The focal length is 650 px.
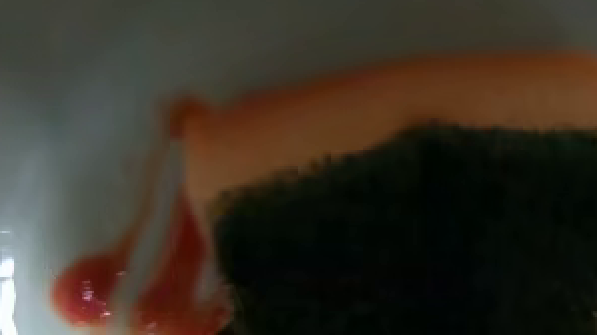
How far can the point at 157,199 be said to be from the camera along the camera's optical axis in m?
0.096

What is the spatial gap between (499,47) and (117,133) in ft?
0.178

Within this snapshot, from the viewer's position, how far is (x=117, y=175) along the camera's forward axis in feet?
0.314

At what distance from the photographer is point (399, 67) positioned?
91 mm

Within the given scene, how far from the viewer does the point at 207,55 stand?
91mm

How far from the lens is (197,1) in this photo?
0.089m

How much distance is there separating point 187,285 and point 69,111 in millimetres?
29

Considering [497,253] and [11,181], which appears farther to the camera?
[11,181]

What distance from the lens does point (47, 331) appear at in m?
0.104

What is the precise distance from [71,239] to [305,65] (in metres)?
0.040

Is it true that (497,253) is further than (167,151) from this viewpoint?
No

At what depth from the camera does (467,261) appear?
0.067 meters

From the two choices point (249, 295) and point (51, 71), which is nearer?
point (249, 295)

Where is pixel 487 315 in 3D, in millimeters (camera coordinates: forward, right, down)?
(68, 20, 16)

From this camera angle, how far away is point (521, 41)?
0.294 feet

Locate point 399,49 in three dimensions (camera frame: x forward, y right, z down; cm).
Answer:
(9.0, 1.4, -1.7)

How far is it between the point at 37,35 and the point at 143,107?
0.015 metres

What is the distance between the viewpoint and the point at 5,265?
0.326 feet

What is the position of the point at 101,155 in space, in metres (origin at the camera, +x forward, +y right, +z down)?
(0.095, -0.026, -0.002)

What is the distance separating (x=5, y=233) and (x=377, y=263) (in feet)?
0.182
